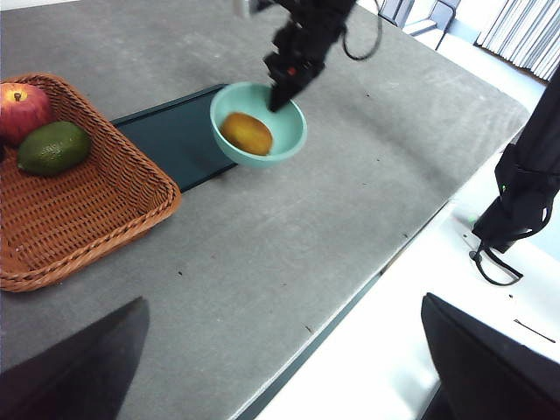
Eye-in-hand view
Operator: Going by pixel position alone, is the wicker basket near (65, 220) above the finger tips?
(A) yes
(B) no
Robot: A
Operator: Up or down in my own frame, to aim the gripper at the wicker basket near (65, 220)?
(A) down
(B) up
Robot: A
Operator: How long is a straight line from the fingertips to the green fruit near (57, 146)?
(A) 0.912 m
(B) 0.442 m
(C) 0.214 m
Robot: B
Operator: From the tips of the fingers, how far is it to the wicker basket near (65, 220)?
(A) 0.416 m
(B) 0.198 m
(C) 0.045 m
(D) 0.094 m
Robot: A
